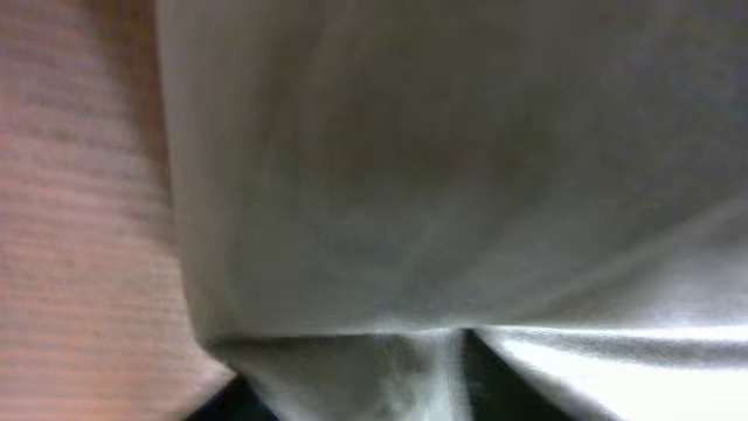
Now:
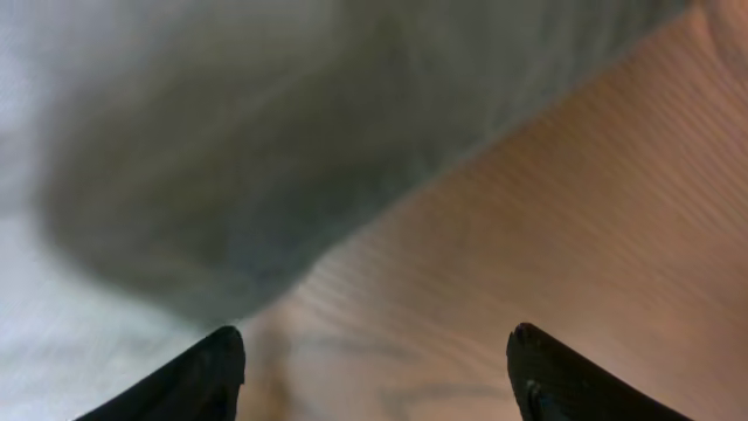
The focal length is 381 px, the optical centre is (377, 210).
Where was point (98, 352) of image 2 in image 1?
out of view
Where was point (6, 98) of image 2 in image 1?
out of view
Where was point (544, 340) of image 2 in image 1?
on the gripper
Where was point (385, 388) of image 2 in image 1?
out of view
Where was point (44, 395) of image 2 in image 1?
out of view
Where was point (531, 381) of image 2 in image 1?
on the gripper
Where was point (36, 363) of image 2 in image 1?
out of view
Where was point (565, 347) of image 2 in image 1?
on the gripper
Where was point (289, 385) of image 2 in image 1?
out of view
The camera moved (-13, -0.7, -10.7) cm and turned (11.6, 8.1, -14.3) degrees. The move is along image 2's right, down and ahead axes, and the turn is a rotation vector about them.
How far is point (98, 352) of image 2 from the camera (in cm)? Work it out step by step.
Same point in image 1: out of view, so can't triangulate
Depth by eye ~ 17.1 cm
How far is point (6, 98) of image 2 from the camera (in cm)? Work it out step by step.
Same point in image 1: out of view, so can't triangulate
Depth by eye ~ 12.0 cm
